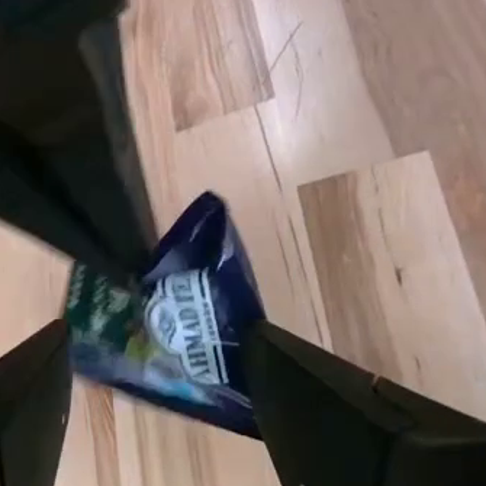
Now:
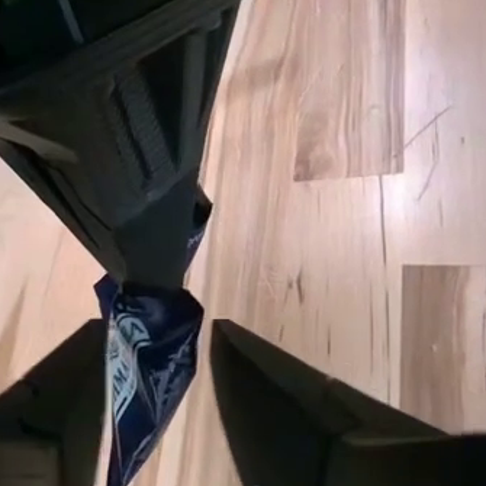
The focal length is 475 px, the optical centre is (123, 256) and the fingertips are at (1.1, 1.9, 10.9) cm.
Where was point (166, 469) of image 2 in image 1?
[126, 459]
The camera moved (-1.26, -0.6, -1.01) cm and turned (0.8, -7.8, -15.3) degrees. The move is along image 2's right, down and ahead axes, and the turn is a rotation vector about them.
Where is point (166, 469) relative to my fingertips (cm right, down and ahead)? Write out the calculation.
Same point in image 1: (126, 459)
Lens distortion: small
Corrected for the turn = (126, 459) rotated by (-0.8, 7.8, 15.3) degrees = (135, 469)
Disparity in x = 135 - 166 = -31 px
Pixels from centre = 135 - 123 = 12 px
Depth = (focal length * move right - pixels from centre * move ahead) / disparity = (475 * (-1.26) - 12 * (-1.01)) / (-31) = (-598.5 - (-12.12)) / (-31) = -586.38 / (-31) = 18.9 cm
Right of the camera = (x - centre x) * depth / focal length = (166 - 123) * 18.9 / 475 = 1.7 cm
Down from the camera = (y - centre y) * depth / focal length = (469 - 256) * 18.9 / 475 = 8.5 cm
From the fingertips = (right, down, depth) - fingertips = (1.7, 8.5, 18.9) - (1.1, 1.9, 10.9) = (0.6, 6.6, 8.0) cm
Between the fingers? no
